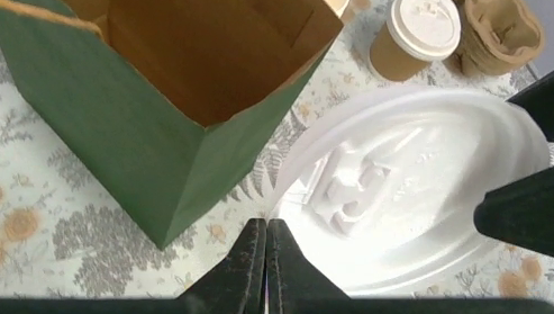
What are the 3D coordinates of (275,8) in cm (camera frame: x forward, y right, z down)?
(31.4, -0.1, -9.6)

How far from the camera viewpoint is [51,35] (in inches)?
11.74

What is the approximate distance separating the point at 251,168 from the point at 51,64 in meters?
0.207

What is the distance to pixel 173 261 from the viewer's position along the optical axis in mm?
467

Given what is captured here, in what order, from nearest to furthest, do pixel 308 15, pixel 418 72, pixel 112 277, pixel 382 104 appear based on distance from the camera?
pixel 382 104 → pixel 308 15 → pixel 112 277 → pixel 418 72

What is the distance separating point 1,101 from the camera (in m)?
0.476

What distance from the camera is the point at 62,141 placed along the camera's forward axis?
0.479m

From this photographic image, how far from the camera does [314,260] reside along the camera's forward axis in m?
0.169

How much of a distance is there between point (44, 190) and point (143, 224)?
3.97 inches

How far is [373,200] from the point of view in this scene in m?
0.160

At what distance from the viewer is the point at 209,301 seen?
82 millimetres

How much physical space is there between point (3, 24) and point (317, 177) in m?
0.307

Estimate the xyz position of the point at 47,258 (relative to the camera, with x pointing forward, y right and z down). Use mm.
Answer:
(436, -208, 92)

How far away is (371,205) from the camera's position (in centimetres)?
16.2

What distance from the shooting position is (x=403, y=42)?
533 mm

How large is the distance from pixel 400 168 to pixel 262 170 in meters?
0.377

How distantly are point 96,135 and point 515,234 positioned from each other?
304 millimetres

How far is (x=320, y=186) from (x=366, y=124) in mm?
28

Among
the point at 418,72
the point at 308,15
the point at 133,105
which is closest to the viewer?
the point at 133,105

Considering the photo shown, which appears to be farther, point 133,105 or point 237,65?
point 237,65

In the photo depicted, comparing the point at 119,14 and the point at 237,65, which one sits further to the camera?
the point at 119,14

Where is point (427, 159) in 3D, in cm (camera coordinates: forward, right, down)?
(15.4, 4.8, 0.1)
